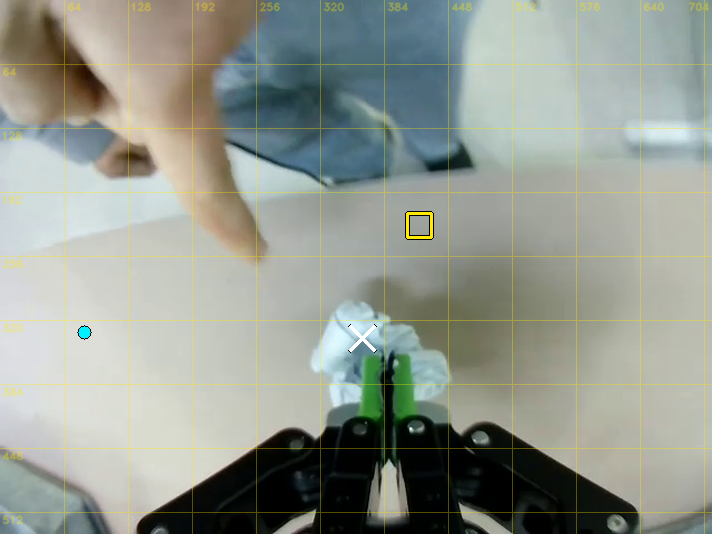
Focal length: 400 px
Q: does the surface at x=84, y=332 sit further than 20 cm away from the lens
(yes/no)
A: Yes.
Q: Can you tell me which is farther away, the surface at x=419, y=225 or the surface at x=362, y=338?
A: The surface at x=419, y=225.
